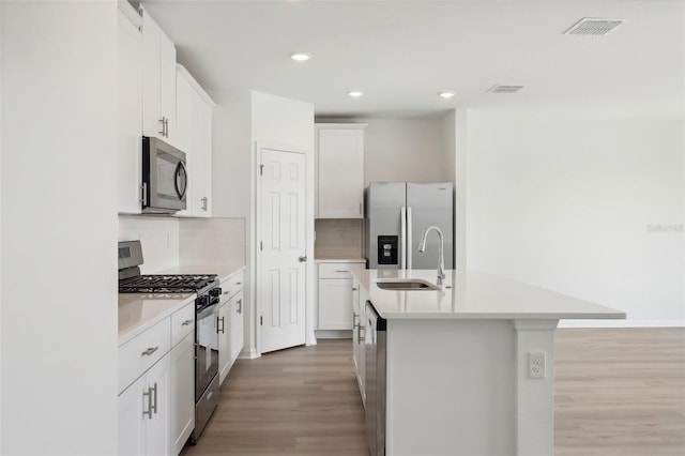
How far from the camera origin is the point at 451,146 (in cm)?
539

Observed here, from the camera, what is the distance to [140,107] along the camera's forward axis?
2.59m

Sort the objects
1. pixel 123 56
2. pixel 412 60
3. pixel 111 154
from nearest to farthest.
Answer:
pixel 111 154
pixel 123 56
pixel 412 60

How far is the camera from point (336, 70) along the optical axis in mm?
3891

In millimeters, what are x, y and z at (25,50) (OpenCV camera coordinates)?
(-512, -286, 767)

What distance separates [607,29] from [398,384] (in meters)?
2.61

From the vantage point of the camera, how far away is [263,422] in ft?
9.64

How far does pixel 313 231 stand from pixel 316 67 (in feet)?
5.79

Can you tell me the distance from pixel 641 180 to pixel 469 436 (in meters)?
5.10

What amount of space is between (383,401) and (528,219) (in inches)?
168

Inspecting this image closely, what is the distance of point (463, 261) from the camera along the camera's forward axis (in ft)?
17.1

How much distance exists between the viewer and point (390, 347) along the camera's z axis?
208 centimetres

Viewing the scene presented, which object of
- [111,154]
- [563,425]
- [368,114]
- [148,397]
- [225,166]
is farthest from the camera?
[368,114]

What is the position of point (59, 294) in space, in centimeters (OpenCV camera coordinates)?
(-51, 12, 85)

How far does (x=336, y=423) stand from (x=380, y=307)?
3.98 feet

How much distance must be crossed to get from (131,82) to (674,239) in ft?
20.6

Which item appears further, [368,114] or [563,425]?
[368,114]

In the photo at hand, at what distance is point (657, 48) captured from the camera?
340 cm

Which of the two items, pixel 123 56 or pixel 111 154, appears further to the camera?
pixel 123 56

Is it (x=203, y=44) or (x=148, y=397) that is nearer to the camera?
(x=148, y=397)

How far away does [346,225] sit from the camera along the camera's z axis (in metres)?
5.70

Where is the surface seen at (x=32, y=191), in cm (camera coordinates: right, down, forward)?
(-51, -6, 78)

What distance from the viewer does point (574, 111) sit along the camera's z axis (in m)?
5.30
